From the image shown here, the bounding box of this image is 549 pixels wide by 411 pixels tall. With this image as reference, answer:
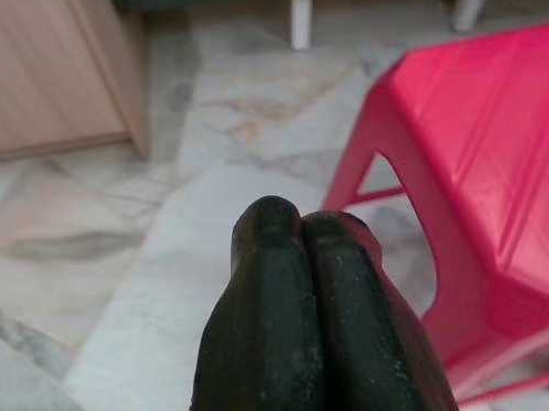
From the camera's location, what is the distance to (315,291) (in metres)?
0.067

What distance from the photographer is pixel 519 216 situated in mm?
333

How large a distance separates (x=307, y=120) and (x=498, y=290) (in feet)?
2.229

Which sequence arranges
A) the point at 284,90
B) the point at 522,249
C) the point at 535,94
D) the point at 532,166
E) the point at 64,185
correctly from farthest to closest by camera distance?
the point at 284,90 → the point at 64,185 → the point at 535,94 → the point at 532,166 → the point at 522,249

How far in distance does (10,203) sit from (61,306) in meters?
0.251

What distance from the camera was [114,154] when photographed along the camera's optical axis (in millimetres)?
912

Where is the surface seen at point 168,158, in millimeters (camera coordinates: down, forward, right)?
(-94, 904, -214)

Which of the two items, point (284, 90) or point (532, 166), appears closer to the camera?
point (532, 166)

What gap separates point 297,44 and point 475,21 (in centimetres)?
43.9

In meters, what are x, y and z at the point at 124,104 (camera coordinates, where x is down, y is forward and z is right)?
(-0.174, 0.772, -0.258)

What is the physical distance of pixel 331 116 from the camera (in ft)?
3.109

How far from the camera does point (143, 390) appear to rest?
688mm

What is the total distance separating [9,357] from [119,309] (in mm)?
182

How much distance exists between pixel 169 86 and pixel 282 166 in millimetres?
332

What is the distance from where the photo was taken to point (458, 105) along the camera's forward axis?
0.392 m

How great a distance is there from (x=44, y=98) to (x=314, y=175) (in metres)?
0.492

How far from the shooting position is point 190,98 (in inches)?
38.72

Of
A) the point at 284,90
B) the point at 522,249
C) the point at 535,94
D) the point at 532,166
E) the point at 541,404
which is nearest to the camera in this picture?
the point at 522,249

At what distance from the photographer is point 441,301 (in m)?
0.378

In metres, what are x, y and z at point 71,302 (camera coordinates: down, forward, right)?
(0.166, 0.763, -0.346)

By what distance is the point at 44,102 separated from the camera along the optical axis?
73.3 centimetres

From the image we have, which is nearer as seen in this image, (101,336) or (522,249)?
(522,249)

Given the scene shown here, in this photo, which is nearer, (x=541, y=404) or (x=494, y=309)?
(x=494, y=309)
